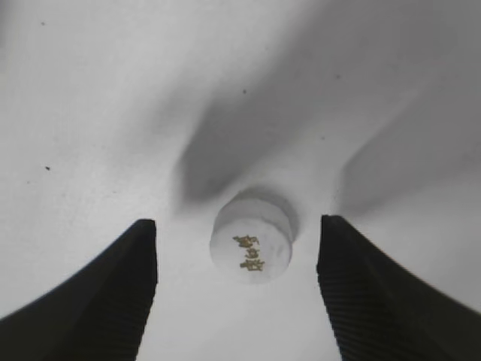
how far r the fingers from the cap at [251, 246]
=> 4 millimetres in a straight line.
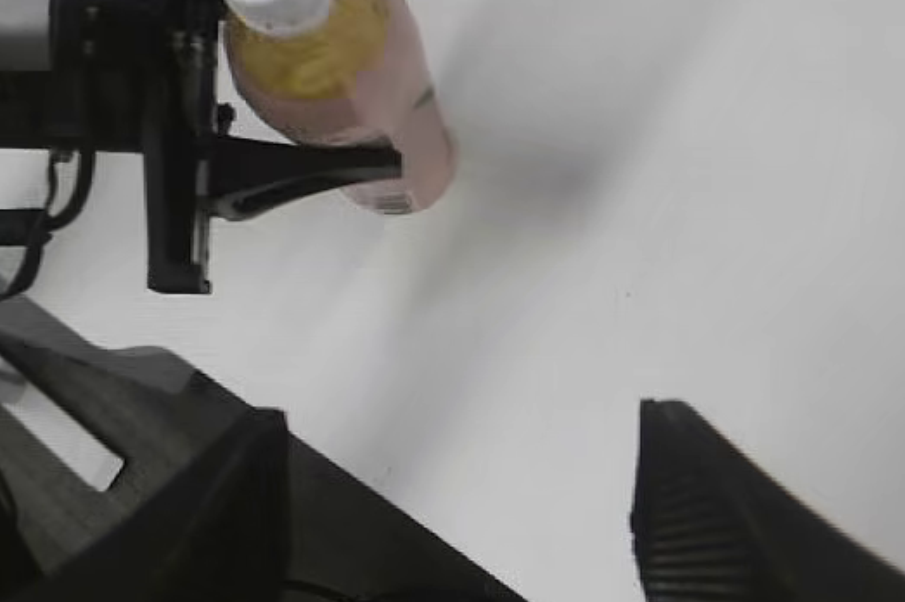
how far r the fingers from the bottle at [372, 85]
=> 202 millimetres in a straight line.
